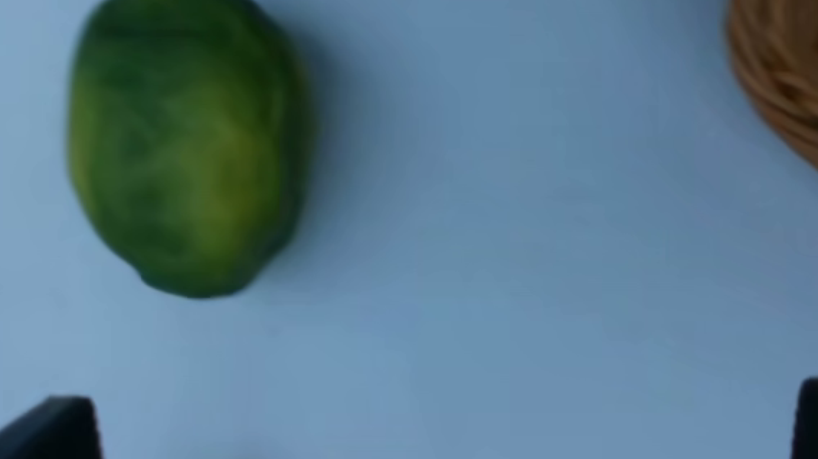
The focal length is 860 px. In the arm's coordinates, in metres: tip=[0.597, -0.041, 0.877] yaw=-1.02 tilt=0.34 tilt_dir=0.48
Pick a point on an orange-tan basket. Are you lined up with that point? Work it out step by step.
Orange-tan basket: pixel (802, 15)
Going straight down, the gripper lands at: (417, 282)
Offset right in the picture ≈ 0.097 m
Offset up in the picture ≈ 0.073 m
Picture right, in the arm's axes = (cos(yaw), sin(yaw)) = (cos(-1.02), sin(-1.02)) = (0.523, -0.852)
Picture up, in the arm's axes = (-sin(yaw), cos(yaw)) = (0.852, 0.523)
Move = offset right × picture right + offset up × picture up = 0.097 × (0.523, -0.852) + 0.073 × (0.852, 0.523) = (0.113, -0.044) m
New position = tip + move = (0.597, -0.041) + (0.113, -0.044) = (0.710, -0.085) m
Distance to move = √(0.113² + (-0.044)²) = 0.121 m
Lined up (within 0.02 m)? 0.121 ≥ 0.02, so no
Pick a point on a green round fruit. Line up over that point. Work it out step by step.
Green round fruit: pixel (192, 123)
Going straight down, the gripper lands at: (417, 282)
Offset right in the picture ≈ -0.056 m
Offset up in the picture ≈ 0.048 m
Picture right, in the arm's axes = (cos(yaw), sin(yaw)) = (cos(-1.02), sin(-1.02)) = (0.523, -0.852)
Picture up, in the arm's axes = (-sin(yaw), cos(yaw)) = (0.852, 0.523)
Move = offset right × picture right + offset up × picture up = -0.056 × (0.523, -0.852) + 0.048 × (0.852, 0.523) = (0.012, 0.073) m
New position = tip + move = (0.597, -0.041) + (0.012, 0.073) = (0.609, 0.032) m
Distance to move = √(0.012² + 0.073²) = 0.074 m
Already lined up (within 0.02 m)? 0.074 ≥ 0.02, so no
